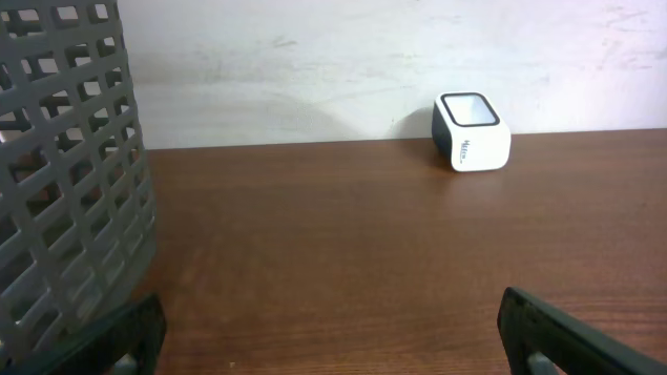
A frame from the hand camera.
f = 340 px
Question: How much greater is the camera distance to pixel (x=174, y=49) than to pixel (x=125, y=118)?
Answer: ~25.0 cm

